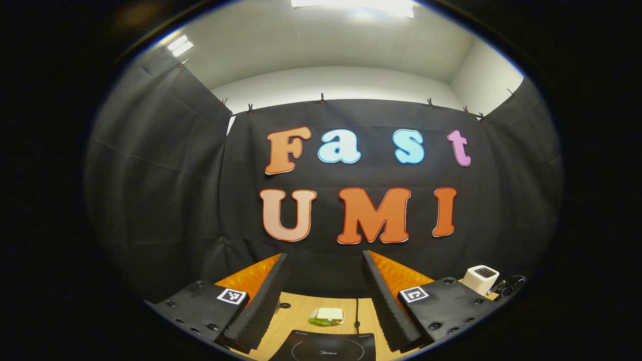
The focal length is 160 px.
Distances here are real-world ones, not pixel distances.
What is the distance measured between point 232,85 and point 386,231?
8.780ft

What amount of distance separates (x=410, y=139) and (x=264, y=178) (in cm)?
78.6

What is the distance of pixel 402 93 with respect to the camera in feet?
4.49

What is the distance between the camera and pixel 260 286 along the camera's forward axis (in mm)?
81

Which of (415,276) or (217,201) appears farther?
(217,201)

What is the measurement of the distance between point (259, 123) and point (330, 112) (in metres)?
0.45

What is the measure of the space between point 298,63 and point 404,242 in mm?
2354

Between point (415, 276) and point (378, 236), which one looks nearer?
point (415, 276)

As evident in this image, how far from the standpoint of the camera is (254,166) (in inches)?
32.77

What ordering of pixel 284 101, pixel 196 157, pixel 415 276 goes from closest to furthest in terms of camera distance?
pixel 415 276, pixel 196 157, pixel 284 101

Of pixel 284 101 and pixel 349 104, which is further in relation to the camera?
pixel 284 101

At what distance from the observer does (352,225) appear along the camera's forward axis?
673 mm

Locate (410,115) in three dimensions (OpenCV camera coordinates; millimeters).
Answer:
(502, -413, 736)

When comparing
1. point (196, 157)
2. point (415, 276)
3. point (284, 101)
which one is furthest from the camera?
point (284, 101)

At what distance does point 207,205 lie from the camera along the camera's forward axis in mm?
675

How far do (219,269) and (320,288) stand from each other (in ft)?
1.79

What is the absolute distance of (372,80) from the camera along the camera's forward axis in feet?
4.74

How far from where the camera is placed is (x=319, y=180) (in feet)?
2.44

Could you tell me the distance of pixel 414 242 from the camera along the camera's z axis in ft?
2.00

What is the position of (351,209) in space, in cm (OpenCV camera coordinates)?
(13.4, 14.6, 68.8)

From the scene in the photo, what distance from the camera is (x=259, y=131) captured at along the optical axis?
2.857 ft

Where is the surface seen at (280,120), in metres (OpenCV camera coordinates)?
(-0.241, -0.399, 0.865)

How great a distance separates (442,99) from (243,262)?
2656 mm
